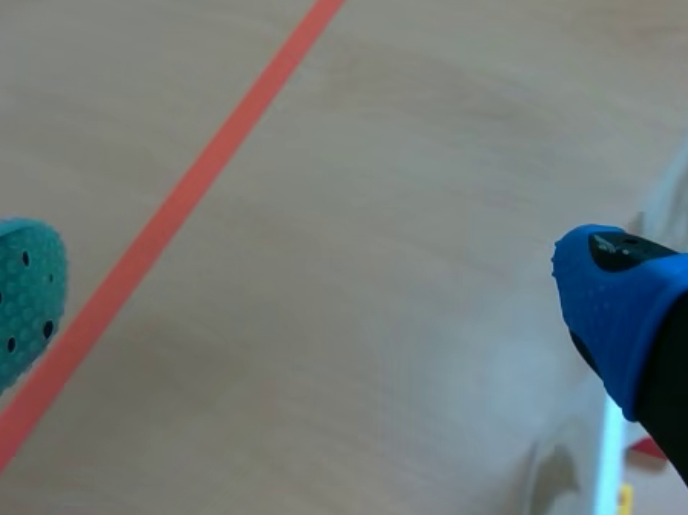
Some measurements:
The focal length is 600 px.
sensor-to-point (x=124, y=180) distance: 388 millimeters
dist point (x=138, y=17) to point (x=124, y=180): 166 millimeters
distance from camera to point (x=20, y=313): 100 millimeters
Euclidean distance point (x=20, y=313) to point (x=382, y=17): 400 millimeters
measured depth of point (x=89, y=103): 428 millimeters
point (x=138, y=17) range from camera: 473 millimeters
